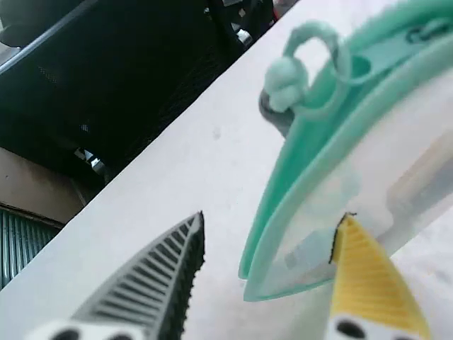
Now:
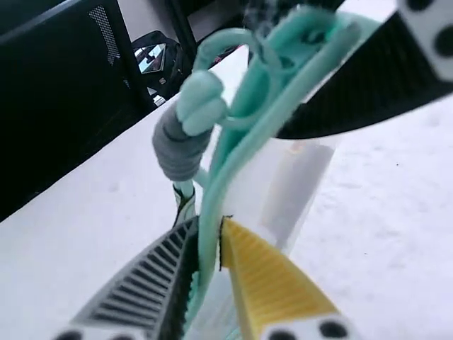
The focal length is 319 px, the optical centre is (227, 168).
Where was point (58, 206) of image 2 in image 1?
[169, 150]
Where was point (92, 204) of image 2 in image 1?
[199, 149]
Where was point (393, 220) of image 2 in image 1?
out of view
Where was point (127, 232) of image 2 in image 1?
[234, 177]
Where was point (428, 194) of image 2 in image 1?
out of view
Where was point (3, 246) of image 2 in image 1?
[128, 184]
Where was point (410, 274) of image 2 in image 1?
out of view
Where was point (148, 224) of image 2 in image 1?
[254, 171]
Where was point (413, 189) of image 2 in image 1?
out of view
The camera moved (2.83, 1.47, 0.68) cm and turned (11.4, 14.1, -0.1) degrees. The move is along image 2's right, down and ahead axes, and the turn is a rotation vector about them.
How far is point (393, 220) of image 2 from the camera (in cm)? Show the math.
In image 1: out of view, so can't triangulate
Estimated depth: about 26.6 cm
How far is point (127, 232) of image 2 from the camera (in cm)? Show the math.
In image 1: (234, 177)
Lens distortion: small
Without the rotation = (234, 177) rotated by (-11.4, -14.1, 0.1) degrees = (153, 243)
Shift in x = 153 - 127 = 26 px
Pixels from centre = 153 - 227 = -74 px
Depth = (focal length * move right - pixels from centre * move ahead) / shift = (319 * 2.83 - (-74) * 0.68) / 26 = (902.77 - (-50.32)) / 26 = 953.09 / 26 = 36.7 cm
